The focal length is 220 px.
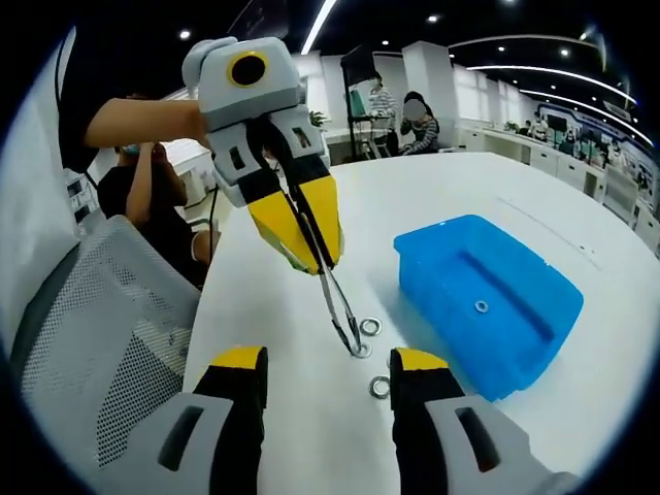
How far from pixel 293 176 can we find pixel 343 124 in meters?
4.473

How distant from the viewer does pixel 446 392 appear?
61 mm

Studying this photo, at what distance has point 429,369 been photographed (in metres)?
0.078

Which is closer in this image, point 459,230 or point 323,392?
point 323,392

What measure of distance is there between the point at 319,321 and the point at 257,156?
148 millimetres

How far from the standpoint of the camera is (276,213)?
10.7cm

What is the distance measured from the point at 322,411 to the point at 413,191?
42.9cm

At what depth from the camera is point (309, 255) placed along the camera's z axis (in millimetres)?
104

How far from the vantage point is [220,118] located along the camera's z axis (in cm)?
11.9

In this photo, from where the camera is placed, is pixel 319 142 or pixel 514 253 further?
pixel 514 253

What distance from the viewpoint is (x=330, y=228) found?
0.359 ft

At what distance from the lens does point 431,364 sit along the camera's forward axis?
0.266ft

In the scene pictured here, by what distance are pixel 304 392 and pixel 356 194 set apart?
39.2 cm

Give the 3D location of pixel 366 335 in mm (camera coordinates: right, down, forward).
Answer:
(30, 71, 174)

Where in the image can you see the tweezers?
[328, 279]

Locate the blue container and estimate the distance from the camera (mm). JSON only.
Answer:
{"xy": [464, 345], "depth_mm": 126}

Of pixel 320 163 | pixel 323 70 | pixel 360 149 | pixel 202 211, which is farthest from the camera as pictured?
pixel 323 70

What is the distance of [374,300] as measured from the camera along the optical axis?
20.5 cm

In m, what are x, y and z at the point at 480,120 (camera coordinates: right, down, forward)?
(3.526, -3.124, 3.552)
